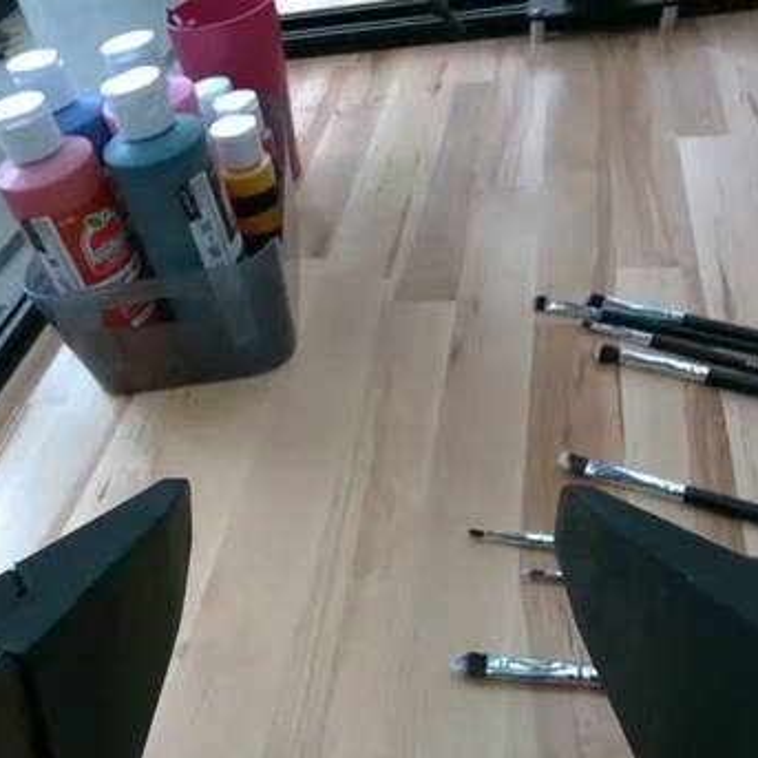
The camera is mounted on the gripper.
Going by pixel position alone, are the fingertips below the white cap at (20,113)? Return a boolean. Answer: True.
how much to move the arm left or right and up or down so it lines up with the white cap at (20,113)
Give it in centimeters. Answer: To center the white cap at (20,113) on the tool axis, the gripper moves 14.1 centimetres to the left and 6.9 centimetres up.
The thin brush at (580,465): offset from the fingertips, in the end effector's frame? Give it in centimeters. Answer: Using the gripper's own axes, the move from the fingertips to the thin brush at (580,465) is 11.2 centimetres to the right, 8.2 centimetres down and 20.2 centimetres forward.
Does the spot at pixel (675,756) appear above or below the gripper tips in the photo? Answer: The spot at pixel (675,756) appears below the gripper tips in the photo.
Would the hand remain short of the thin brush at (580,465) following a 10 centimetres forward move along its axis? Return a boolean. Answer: True
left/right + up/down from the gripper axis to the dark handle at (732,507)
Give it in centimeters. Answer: The sideways and vertical offset from the gripper's axis to the dark handle at (732,507) is 16.4 centimetres to the right and 8.5 centimetres down.
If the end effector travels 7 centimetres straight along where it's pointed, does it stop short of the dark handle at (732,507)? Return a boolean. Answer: True
